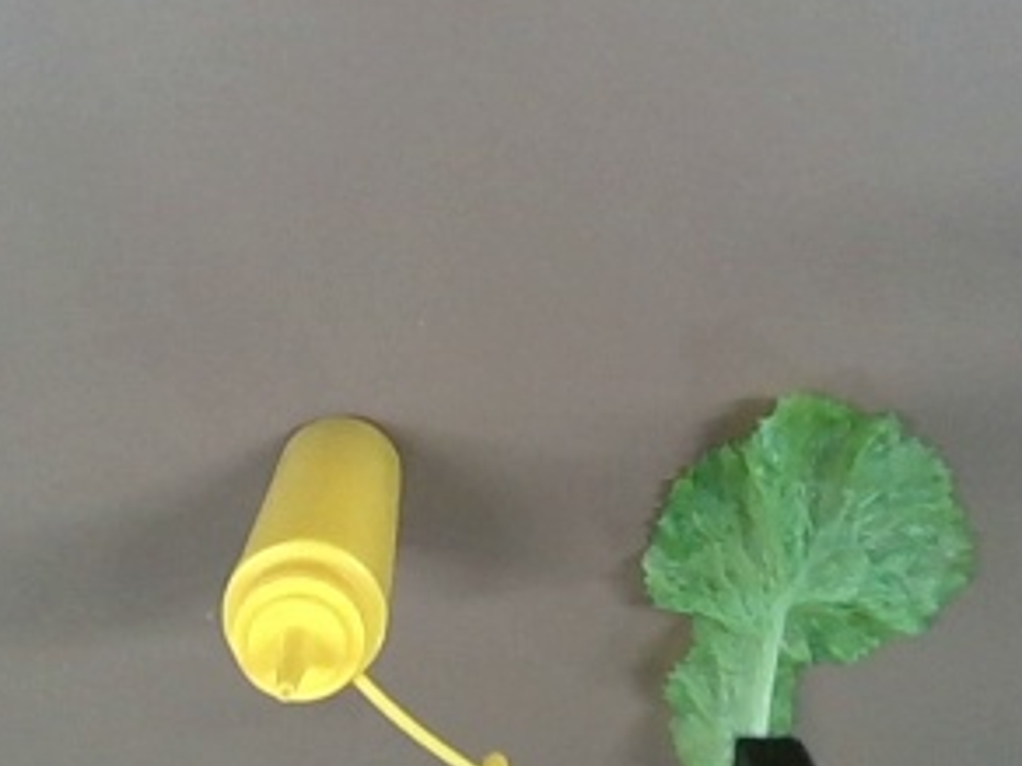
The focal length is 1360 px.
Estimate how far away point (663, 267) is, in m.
0.507
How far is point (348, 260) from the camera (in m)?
0.508
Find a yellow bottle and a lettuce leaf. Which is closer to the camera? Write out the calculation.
Yellow bottle: pixel (306, 599), depth ≈ 37.8 cm
Lettuce leaf: pixel (813, 540), depth ≈ 50.8 cm
Depths: 37.8 < 50.8
Closer: yellow bottle
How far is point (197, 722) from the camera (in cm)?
54.5
